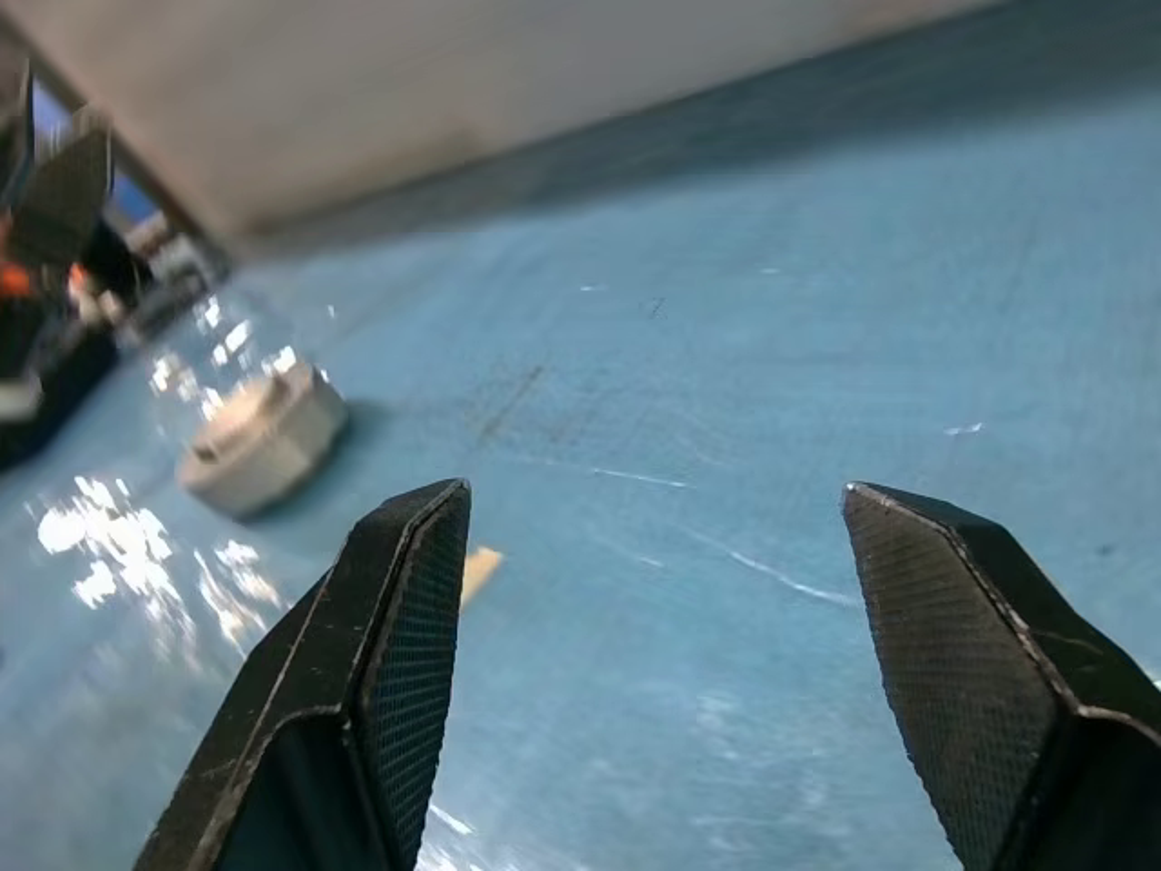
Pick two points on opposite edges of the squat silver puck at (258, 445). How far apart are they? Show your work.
Physical span ≈ 9.1 cm
Endpoints: (203, 501), (325, 379)
Span in pixels = √((325 − 203)² + (501 − 379)²) = 173 px
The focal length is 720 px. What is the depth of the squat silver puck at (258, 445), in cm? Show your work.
Distance from the camera = focal length × physical span / span in pixels = 720 × 9.1 / 173 = 37.9 cm
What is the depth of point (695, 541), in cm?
22.8
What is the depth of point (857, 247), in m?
0.30
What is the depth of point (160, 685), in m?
0.31
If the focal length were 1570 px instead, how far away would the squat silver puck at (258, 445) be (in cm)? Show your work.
Distance from the camera = focal length × physical span / span in pixels = 1570 × 9.1 / 173 = 82.6 cm
